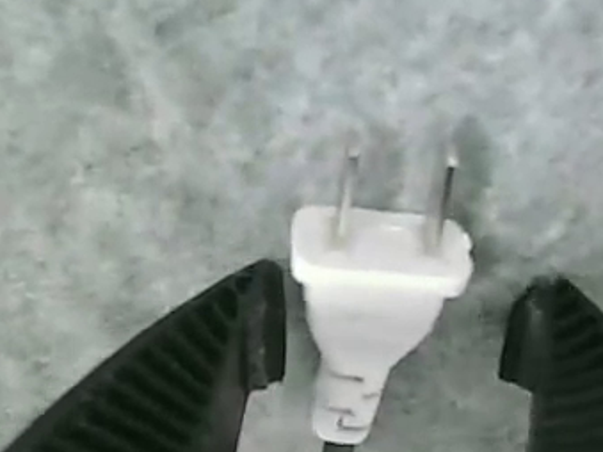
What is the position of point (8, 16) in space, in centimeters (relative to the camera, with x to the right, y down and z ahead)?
(-3.8, -2.7, 10.5)

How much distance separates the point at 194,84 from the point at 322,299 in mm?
34

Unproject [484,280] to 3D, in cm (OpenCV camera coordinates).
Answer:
(2.7, 0.8, 11.9)

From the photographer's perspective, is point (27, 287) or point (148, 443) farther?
point (27, 287)

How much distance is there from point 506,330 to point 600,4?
0.051 meters

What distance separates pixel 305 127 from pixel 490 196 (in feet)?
0.092

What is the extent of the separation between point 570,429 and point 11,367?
0.090 metres

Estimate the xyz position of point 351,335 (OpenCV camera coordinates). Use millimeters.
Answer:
(7, 15, 115)

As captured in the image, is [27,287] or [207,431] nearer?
[207,431]

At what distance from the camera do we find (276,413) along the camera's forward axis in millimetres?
138

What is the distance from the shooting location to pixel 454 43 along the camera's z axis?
0.100 meters

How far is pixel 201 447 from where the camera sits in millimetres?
95

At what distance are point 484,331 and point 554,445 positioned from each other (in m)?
0.034

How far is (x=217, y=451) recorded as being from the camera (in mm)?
101

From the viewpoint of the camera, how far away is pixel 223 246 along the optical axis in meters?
0.121

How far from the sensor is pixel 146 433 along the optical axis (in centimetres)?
9.5

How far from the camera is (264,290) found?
0.115 metres

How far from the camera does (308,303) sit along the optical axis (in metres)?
0.111

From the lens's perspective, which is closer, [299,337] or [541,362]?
[541,362]

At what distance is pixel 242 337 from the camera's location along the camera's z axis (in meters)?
0.111
